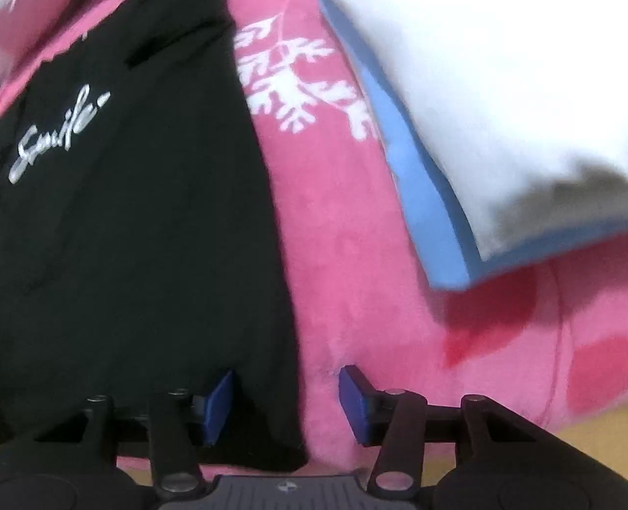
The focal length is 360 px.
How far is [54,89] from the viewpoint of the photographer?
0.382m

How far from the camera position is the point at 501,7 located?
0.291 feet

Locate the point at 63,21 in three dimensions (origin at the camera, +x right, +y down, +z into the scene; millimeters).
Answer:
(-493, -498, 510)

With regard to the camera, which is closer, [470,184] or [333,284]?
[470,184]

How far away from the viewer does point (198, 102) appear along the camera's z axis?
0.833 feet

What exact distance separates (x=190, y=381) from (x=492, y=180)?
0.530ft

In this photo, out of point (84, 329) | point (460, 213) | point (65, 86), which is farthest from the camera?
point (65, 86)

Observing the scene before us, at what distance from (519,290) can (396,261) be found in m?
0.061

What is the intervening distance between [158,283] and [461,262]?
0.166 metres

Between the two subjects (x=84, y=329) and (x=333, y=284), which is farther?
(x=84, y=329)

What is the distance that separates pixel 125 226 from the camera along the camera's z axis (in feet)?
0.758

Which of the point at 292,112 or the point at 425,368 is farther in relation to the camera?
the point at 292,112

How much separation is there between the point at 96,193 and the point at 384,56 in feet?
0.806

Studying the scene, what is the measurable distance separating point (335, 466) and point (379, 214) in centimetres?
12.7

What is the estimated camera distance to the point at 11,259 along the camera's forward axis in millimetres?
271

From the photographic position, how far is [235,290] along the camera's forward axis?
18.4 cm

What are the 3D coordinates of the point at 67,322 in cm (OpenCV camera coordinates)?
(-17.5, 4.5, 21.6)

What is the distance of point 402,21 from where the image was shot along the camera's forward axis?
0.104 m

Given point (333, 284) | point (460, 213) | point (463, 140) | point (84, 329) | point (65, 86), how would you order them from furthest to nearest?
point (65, 86) > point (84, 329) > point (333, 284) > point (460, 213) > point (463, 140)

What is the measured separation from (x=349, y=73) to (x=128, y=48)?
0.926 feet

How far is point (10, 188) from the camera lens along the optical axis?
32.5cm

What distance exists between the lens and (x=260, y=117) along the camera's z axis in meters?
0.234

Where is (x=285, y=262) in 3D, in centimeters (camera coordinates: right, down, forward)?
(-1.5, 0.4, 18.9)
